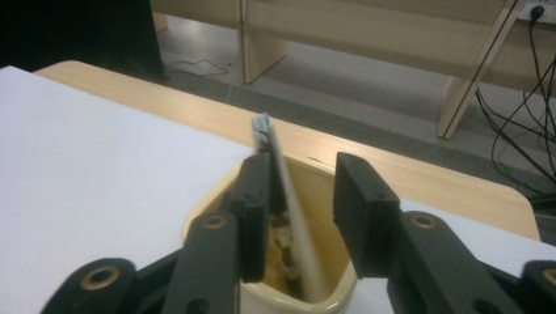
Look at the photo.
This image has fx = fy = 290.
Need the closer of the surface at (164, 196) and the surface at (211, 29) to the camera. The surface at (164, 196).
Judging by depth only, is the surface at (353, 115) nearer to the viewer than the surface at (484, 35)? Reply YES or NO. NO.
Find out if the surface at (290, 102) is farther than 4 m from the camera
Reply YES or NO. NO.
Has the surface at (266, 66) got more than 0.9 m of space between it and the camera? Reply YES or NO. YES.
What's the depth to the surface at (340, 105)? Give it in m. Approx. 1.65 m.
I need the actual distance from the surface at (211, 29) to the surface at (340, 105), not the on-screen one. Give it in m. Approx. 1.44 m.
